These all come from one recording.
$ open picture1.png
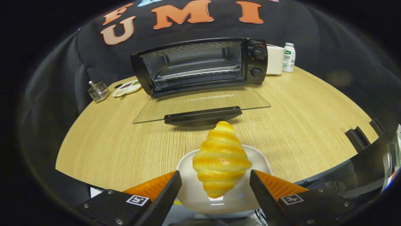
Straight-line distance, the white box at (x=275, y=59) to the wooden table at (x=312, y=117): 29.2 centimetres.
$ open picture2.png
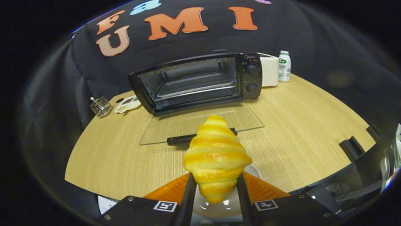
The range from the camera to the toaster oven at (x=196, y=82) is 47.8 centimetres.
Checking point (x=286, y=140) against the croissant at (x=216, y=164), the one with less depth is the croissant at (x=216, y=164).
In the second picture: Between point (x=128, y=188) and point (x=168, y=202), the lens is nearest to point (x=168, y=202).
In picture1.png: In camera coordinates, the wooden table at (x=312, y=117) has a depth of 24.6 centimetres.
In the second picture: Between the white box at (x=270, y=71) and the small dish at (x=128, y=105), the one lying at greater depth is the small dish.
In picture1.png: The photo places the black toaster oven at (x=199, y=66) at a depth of 43.2 centimetres.
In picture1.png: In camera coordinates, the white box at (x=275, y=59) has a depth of 41.2 centimetres.
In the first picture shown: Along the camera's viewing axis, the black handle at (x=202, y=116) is 24.8 centimetres out.
